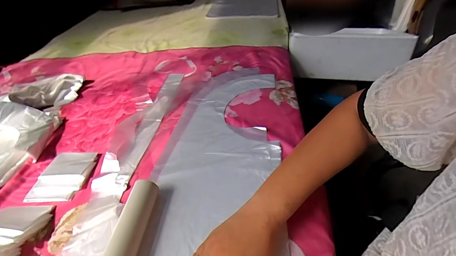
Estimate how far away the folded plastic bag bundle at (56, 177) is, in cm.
43.5
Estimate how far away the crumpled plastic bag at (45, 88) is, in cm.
63.5
